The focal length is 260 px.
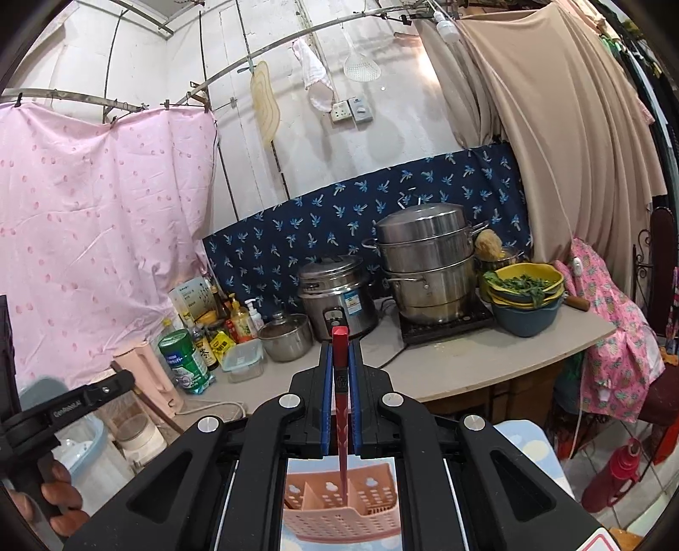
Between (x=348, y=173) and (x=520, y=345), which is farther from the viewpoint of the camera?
(x=348, y=173)

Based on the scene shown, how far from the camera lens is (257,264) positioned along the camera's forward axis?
116.3 cm

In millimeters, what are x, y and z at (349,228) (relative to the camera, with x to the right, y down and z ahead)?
(31, -226, 1036)

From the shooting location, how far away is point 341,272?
2.727ft

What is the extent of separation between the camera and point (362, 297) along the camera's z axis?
86.5cm

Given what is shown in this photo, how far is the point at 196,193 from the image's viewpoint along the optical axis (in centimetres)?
104.2

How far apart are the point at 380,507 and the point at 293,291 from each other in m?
0.990

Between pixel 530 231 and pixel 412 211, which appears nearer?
pixel 412 211

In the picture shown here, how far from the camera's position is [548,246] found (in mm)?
789

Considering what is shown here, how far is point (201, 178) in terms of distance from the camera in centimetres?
105.4

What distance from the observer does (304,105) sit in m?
1.006

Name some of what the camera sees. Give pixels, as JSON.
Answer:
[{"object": "red chopstick", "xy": [340, 403]}]

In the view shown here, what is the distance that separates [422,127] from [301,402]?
1.223m

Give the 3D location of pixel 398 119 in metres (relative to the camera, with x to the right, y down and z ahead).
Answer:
(0.252, -0.731, 0.981)

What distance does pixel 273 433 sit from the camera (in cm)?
6.0

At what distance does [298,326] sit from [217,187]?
85.7 cm

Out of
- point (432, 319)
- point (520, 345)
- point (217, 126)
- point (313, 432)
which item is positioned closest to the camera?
point (313, 432)

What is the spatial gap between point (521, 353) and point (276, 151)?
1224mm
